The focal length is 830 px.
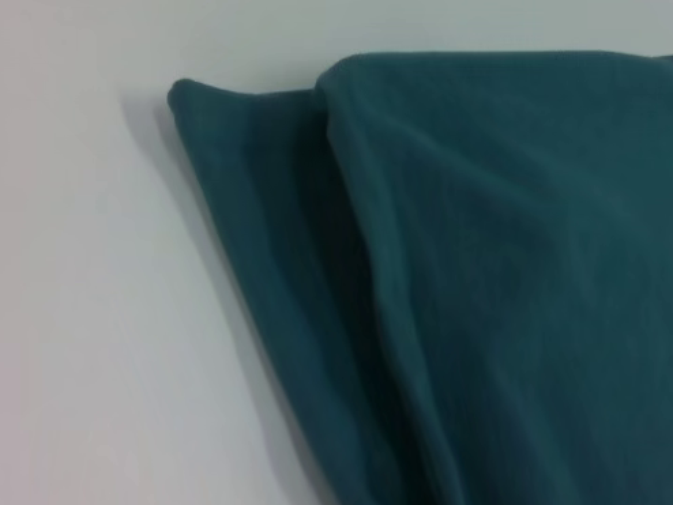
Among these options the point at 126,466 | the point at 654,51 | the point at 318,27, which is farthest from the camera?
the point at 654,51

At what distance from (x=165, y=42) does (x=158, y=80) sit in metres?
0.02

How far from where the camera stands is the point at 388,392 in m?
0.24

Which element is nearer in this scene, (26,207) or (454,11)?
(26,207)

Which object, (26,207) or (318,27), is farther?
(318,27)

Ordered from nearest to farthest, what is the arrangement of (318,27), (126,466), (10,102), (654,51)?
(126,466), (10,102), (318,27), (654,51)

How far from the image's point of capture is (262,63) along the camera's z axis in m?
0.29

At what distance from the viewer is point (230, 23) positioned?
29.8cm

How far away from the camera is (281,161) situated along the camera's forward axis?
272 mm

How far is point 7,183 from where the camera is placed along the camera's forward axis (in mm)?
235

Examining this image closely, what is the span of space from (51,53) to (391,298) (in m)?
0.13

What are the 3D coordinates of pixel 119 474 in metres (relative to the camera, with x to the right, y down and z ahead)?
(-0.052, 0.053, 0.202)

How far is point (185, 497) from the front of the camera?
8.04 inches

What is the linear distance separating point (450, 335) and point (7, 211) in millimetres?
132

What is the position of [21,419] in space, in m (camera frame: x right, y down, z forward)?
(-0.075, 0.040, 0.202)

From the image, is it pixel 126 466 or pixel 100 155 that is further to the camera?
pixel 100 155

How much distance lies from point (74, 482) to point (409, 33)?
21.3 centimetres

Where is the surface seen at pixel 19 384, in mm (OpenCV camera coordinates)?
(-77, 32, 206)

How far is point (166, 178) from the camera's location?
25.3cm

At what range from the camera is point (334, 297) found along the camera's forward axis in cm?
25.2

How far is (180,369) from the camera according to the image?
0.726 feet

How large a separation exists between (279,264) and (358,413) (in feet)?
0.17
